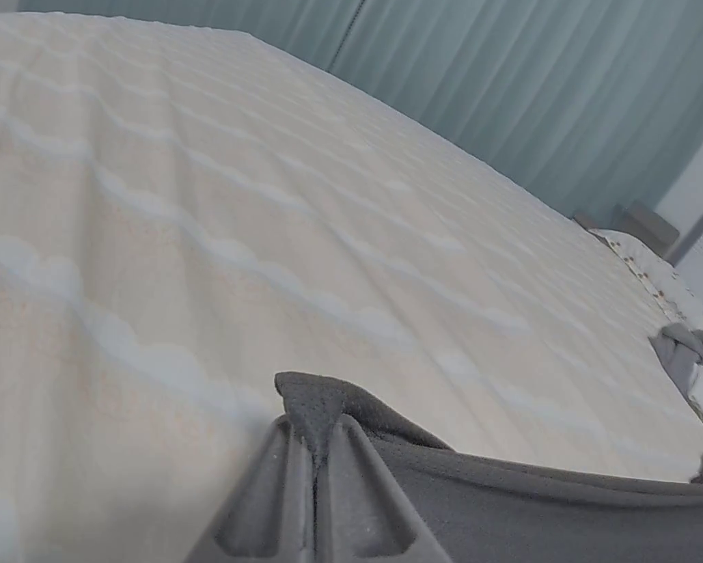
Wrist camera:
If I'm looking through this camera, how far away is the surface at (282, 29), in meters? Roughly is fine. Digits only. 1.16
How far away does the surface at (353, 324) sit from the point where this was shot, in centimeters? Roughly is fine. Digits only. 19
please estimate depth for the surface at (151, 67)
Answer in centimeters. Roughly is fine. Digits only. 32
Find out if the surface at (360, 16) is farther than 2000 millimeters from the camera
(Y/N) N.
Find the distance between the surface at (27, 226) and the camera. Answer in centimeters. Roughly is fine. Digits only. 11
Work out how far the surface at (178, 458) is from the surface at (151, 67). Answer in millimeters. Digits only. 414
